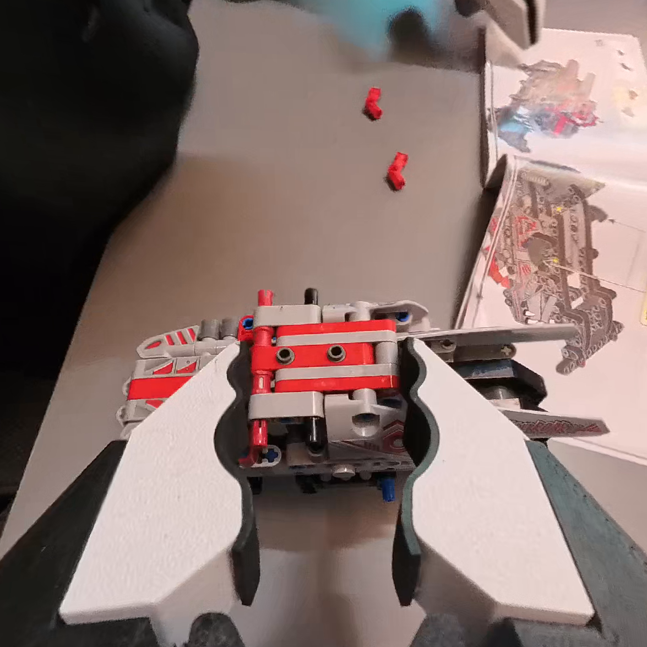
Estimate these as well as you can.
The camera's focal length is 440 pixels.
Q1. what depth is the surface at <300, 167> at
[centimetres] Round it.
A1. 33 cm

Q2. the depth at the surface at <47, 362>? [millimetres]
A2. 283 mm

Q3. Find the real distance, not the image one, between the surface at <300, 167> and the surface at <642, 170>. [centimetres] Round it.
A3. 23 cm

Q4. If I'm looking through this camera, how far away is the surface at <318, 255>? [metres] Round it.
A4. 0.28 m

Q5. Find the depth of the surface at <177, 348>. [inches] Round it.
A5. 6 in

